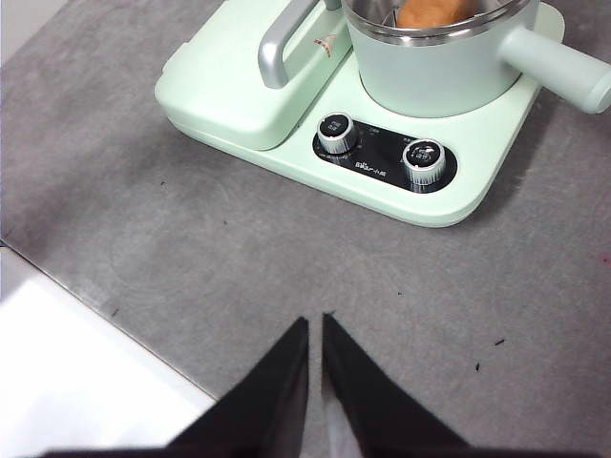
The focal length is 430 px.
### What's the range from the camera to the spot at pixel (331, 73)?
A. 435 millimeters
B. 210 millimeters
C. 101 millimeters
A. 435 millimeters

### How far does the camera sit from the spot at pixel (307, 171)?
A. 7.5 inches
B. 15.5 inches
B. 15.5 inches

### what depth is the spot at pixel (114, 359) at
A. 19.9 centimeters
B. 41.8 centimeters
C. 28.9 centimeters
B. 41.8 centimeters

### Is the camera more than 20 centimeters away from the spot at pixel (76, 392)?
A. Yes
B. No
A. Yes

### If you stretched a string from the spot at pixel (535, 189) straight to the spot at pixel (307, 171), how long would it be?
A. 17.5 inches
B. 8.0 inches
B. 8.0 inches

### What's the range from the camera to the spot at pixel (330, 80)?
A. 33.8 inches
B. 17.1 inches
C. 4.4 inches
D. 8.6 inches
B. 17.1 inches

